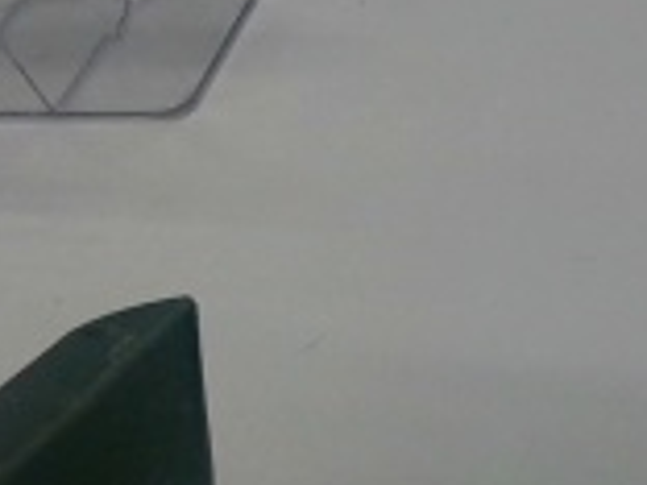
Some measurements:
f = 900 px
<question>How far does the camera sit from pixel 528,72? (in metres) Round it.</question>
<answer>Approx. 0.23 metres.</answer>
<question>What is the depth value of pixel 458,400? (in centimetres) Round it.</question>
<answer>Approx. 18 centimetres.</answer>
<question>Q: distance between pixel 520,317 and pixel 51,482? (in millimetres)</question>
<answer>Approx. 129 millimetres.</answer>
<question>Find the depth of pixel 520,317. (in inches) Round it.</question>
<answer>Approx. 7 inches.</answer>
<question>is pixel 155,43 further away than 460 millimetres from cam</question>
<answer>No.</answer>
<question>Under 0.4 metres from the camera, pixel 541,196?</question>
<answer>Yes.</answer>
